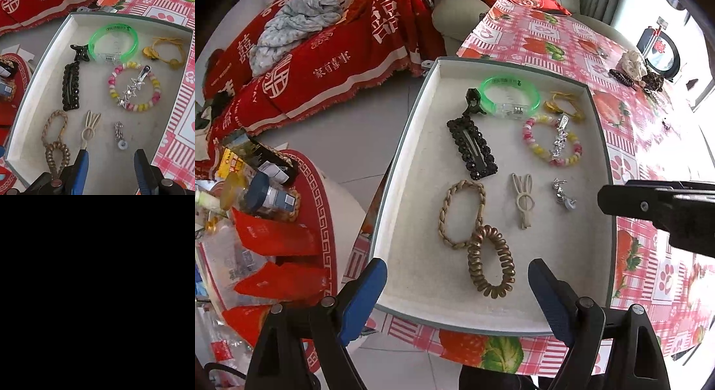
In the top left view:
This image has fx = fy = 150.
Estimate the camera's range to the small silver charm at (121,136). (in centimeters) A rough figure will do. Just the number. 19
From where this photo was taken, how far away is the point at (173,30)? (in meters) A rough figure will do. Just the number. 0.18
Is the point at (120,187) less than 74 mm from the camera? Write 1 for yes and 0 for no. 0
